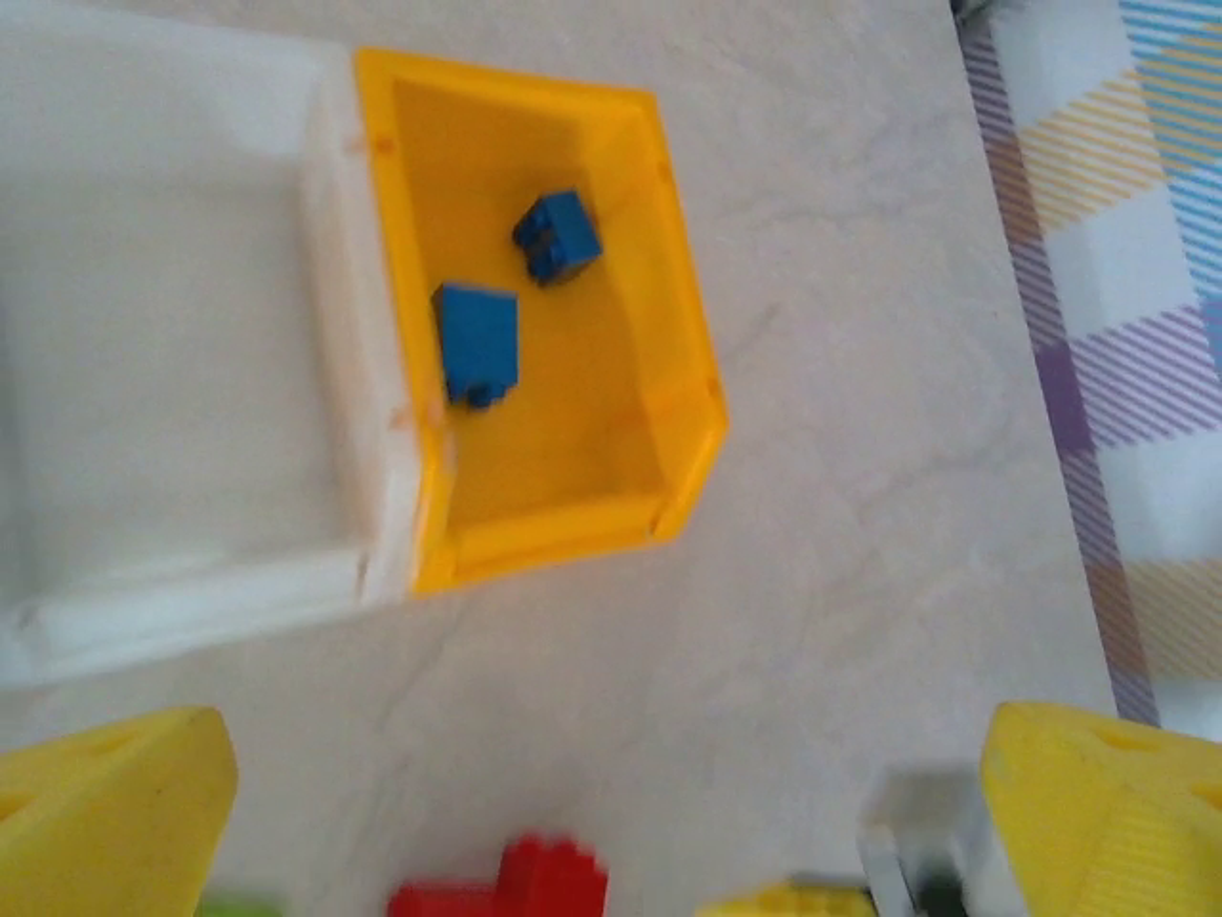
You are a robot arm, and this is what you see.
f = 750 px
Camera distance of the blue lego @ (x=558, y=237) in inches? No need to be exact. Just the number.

13

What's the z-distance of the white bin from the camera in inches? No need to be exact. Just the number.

11

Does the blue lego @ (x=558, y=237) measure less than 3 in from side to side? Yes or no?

yes

